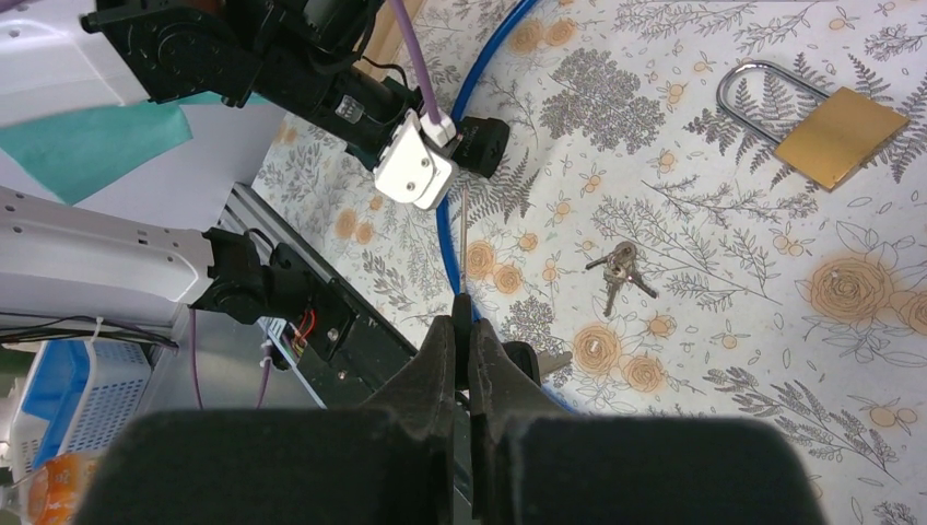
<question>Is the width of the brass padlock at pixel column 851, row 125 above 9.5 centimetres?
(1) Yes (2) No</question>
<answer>2</answer>
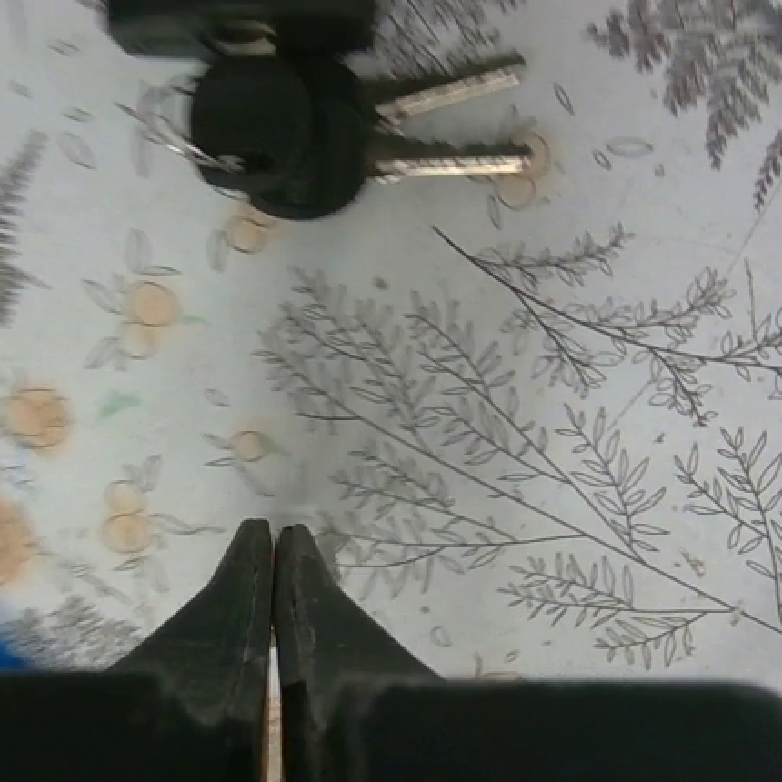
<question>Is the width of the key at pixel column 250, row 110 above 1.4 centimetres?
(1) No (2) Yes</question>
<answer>2</answer>
